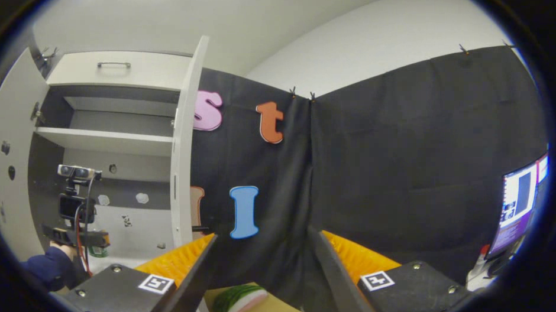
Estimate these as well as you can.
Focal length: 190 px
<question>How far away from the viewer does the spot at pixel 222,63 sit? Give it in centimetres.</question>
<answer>224.0 centimetres</answer>
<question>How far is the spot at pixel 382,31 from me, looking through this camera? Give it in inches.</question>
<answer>39.5 inches</answer>
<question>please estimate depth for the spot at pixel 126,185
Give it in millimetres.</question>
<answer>527 millimetres</answer>
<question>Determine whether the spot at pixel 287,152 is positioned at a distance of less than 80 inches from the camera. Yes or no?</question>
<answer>Yes</answer>
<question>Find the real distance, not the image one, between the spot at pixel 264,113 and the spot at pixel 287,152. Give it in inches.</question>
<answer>11.0 inches</answer>
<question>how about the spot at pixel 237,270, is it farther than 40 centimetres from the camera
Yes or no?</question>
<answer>Yes</answer>
